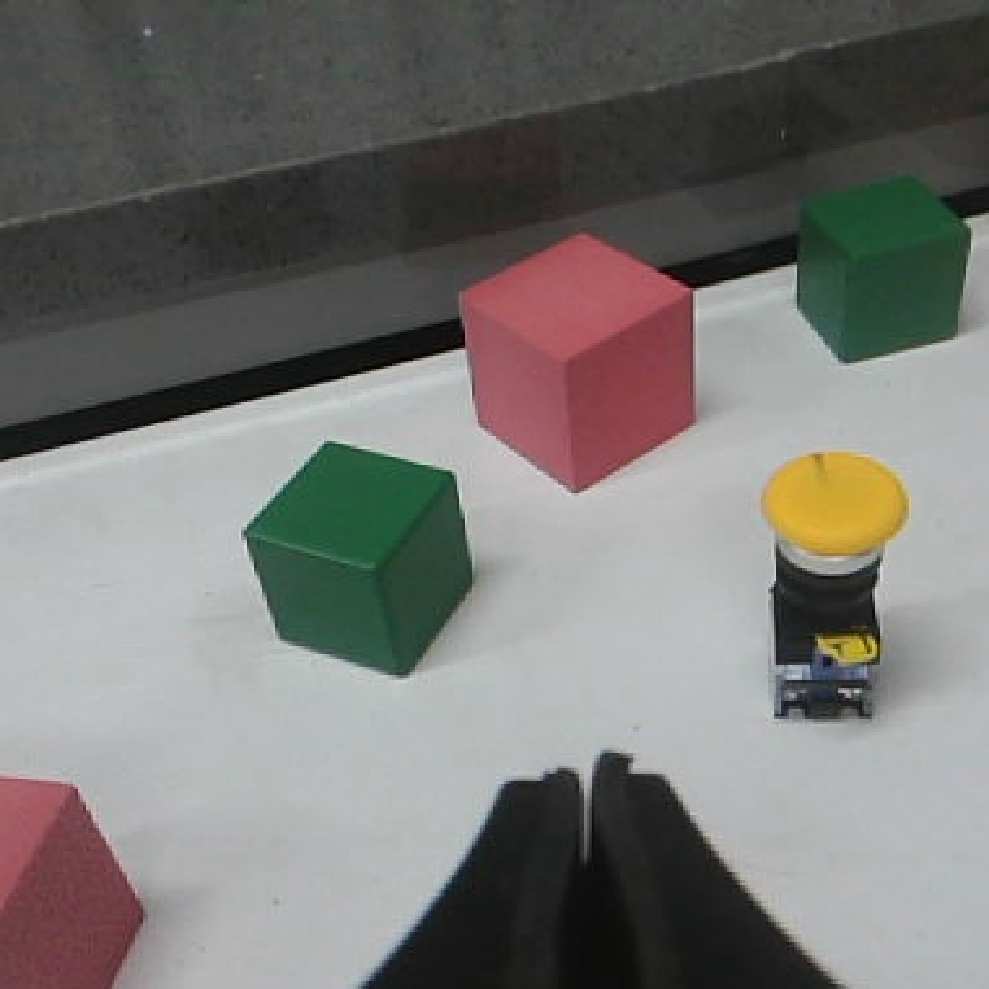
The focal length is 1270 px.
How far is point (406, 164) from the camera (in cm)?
46.7
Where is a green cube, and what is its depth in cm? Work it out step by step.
Location: (356, 546)
Endpoints: (250, 523), (469, 586)
Size in pixels = √((469 − 250)² + (586 − 523)²) = 228 px
Real size ≈ 7.4 cm
Distance = focal length × real size / size in pixels = 1270 × 7.4 / 228 = 41.2 cm
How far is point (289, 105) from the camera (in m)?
0.49
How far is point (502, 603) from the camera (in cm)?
42.5
